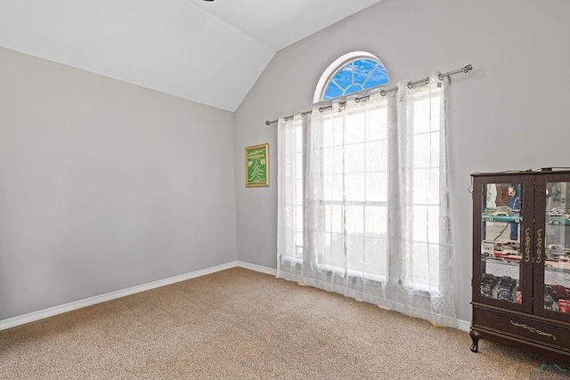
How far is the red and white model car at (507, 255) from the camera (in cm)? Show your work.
Opposite edges: (494, 255), (521, 255)
Actual span ≈ 19.1 cm
Apparent span = 521 - 494 = 27 px
Focal length ≈ 270 px
Depth = focal length * actual span / apparent span = 270 * 19.1 / 27 = 191.0 cm
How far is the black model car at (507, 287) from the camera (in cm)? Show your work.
Opposite edges: (507, 276), (507, 300)
Actual span ≈ 17.3 cm
Apparent span = 300 - 276 = 24 px
Depth = focal length * actual span / apparent span = 270 * 17.3 / 24 = 194.6 cm
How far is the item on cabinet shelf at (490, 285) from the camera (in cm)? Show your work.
Opposite edges: (489, 273), (489, 297)
Actual span ≈ 16.9 cm
Apparent span = 297 - 273 = 24 px
Depth = focal length * actual span / apparent span = 270 * 16.9 / 24 = 190.1 cm
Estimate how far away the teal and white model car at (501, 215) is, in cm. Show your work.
Opposite edges: (482, 214), (520, 215)
Actual span ≈ 27.3 cm
Apparent span = sqrt((520 - 482)^2 + (215 - 214)^2) = 38 px
Depth = focal length * actual span / apparent span = 270 * 27.3 / 38 = 194.0 cm
